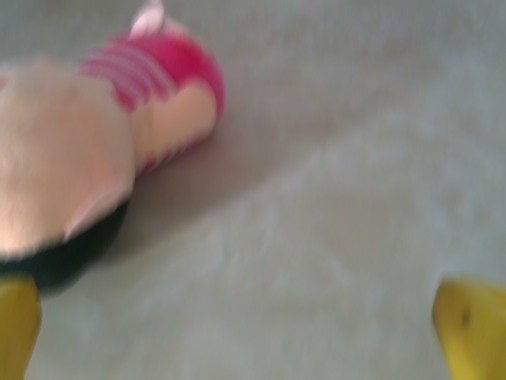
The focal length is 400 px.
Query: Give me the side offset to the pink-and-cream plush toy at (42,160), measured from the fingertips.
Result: About 7.1 cm left.
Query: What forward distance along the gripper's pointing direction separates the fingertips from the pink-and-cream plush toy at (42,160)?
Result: 6.1 cm or so.
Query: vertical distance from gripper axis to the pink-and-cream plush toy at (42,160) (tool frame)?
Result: It's 0.5 cm up.
